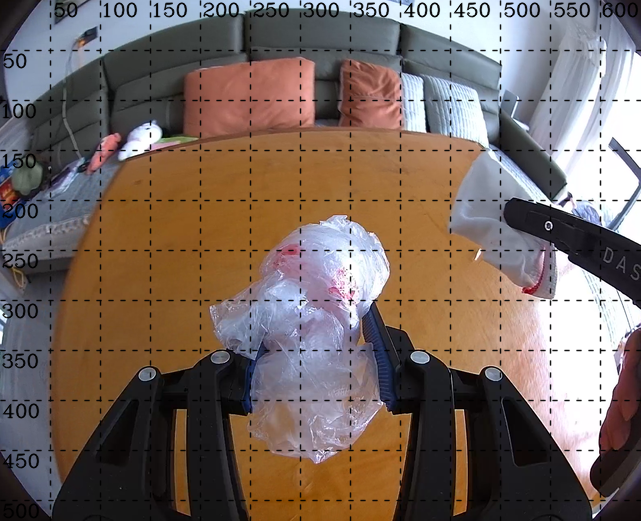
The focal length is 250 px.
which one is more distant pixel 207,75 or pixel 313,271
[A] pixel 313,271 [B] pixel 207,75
B

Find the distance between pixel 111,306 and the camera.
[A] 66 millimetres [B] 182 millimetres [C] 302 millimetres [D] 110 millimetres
B

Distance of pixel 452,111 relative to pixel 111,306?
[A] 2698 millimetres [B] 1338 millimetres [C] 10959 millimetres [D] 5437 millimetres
B

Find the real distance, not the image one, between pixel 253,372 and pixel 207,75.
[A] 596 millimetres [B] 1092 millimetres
B

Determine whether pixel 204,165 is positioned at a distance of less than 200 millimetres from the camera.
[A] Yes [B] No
B

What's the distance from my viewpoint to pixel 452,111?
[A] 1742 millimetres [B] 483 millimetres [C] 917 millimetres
C

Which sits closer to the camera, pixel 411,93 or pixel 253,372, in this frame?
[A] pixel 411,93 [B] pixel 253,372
B

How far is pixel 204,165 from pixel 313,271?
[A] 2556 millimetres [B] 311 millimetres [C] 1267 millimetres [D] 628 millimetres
B

